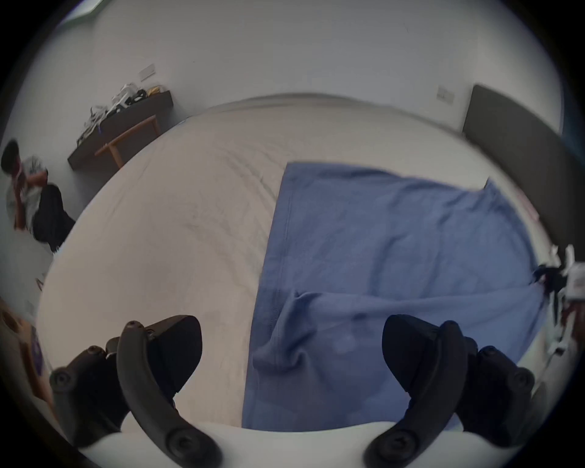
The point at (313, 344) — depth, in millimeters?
120 millimeters
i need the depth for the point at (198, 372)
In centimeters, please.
10.2 centimeters
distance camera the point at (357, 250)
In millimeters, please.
174 millimeters
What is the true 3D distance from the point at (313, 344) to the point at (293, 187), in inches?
7.7 inches
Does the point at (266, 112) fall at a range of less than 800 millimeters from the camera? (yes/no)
yes
